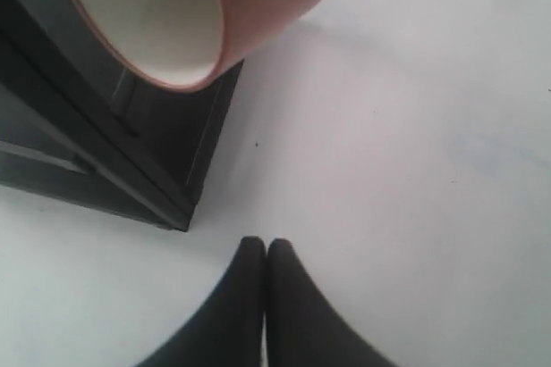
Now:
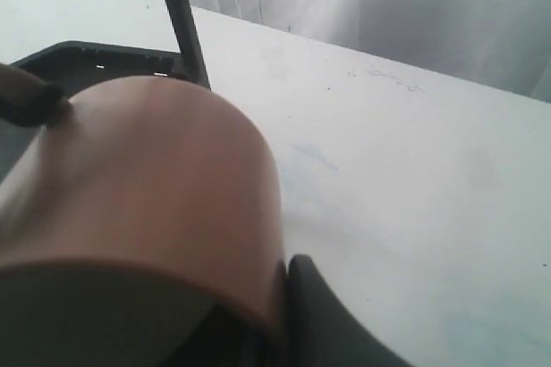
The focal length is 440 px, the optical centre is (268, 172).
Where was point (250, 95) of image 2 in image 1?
out of view
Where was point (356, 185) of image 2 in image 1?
[378, 14]
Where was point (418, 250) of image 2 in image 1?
[437, 75]
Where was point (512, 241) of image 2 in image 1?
[533, 65]
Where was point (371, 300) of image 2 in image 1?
[388, 121]
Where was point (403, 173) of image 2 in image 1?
[428, 1]
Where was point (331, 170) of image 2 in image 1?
[353, 0]
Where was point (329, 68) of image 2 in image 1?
out of view
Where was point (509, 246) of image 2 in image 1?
[529, 69]
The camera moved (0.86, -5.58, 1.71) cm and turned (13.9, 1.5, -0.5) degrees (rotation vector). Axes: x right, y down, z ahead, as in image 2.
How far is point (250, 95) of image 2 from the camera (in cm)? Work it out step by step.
In image 1: out of view, so can't triangulate
Depth by eye ≈ 49.6 cm
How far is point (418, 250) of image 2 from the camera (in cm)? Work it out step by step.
In image 1: (437, 75)
Lens distortion: small
With the camera's turn undone = (437, 75) rotated by (-13.9, -1.5, 0.5) degrees = (421, 185)
Shift in y = 185 - 250 = -65 px
Pixels from centre = 185 - 172 = 13 px
Depth = (focal length * move down - pixels from centre * move ahead) / shift = (440 * (-5.58) - 13 * 1.71) / (-65) = (-2455.2 - 22.23) / (-65) = -2477.43 / (-65) = 38.1 cm
